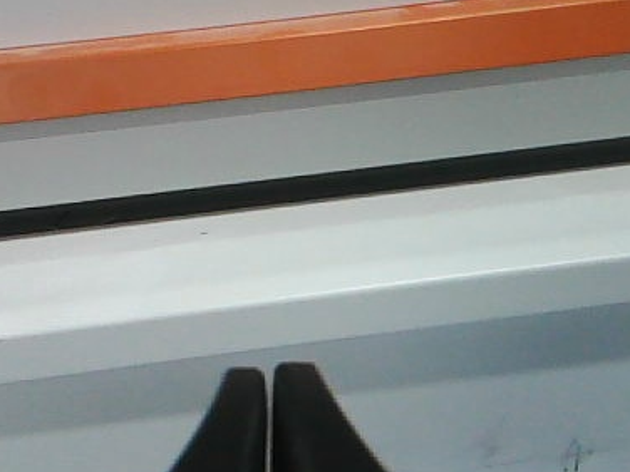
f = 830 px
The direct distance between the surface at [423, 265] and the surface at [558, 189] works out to 7.2 cm.
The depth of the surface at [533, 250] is 29.7 cm.
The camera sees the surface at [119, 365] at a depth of 28.2 cm.
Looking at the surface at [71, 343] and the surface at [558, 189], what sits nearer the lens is the surface at [71, 343].
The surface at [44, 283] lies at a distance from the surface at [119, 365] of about 3.9 cm.
